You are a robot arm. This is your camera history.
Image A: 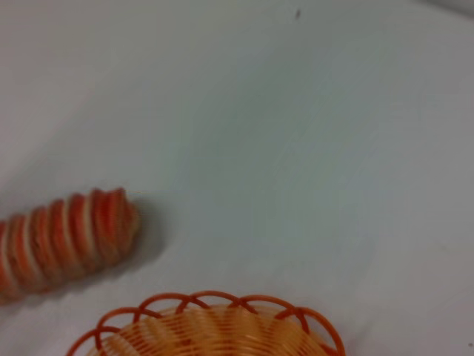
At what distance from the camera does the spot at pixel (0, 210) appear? Approximately 398mm.
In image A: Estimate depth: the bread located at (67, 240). Roughly 321mm from the viewpoint.
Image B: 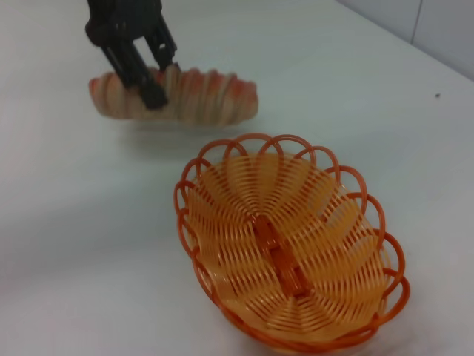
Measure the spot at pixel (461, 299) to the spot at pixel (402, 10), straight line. I'd say 412mm.
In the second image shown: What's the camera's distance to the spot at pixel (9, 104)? 480mm from the camera.
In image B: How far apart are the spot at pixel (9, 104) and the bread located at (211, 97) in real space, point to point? Straight line: 249mm.
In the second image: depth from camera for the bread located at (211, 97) It's about 365mm away.
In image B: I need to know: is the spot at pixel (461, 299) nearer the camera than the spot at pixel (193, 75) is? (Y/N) Y
